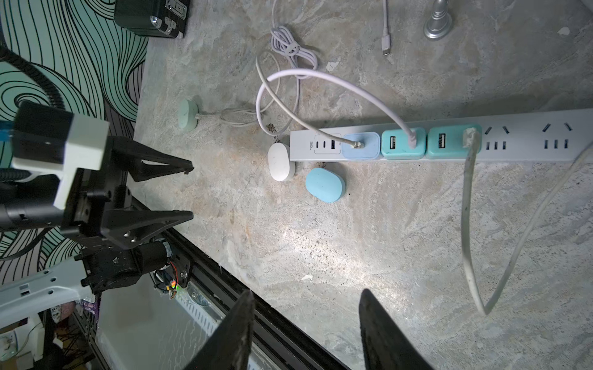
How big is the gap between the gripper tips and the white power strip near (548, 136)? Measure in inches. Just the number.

10.6

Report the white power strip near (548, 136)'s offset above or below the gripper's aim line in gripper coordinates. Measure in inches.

up by 1.5

